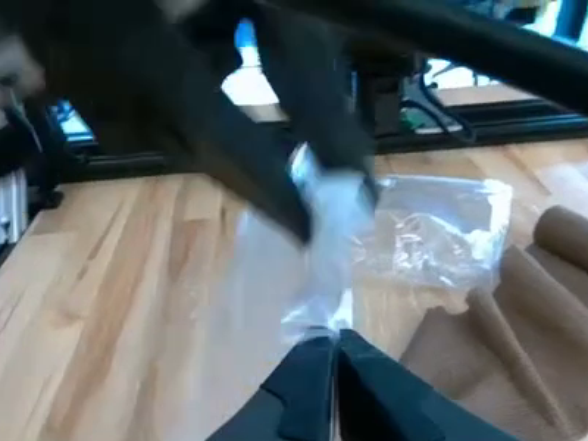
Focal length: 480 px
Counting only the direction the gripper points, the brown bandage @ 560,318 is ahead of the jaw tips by 17 cm.
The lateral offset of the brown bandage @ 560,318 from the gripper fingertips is 16 cm right.
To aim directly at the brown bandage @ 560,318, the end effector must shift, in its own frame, down.
